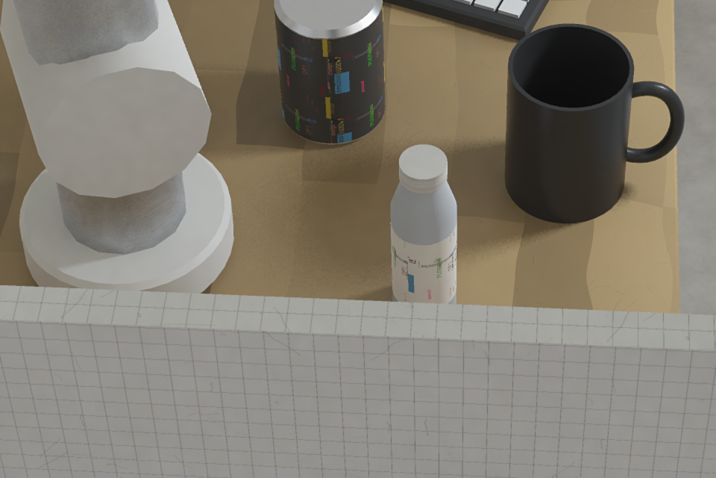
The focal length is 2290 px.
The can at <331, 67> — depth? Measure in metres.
approx. 1.56 m

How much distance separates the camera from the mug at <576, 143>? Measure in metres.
approx. 1.50 m

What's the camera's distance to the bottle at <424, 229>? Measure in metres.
approx. 1.43 m

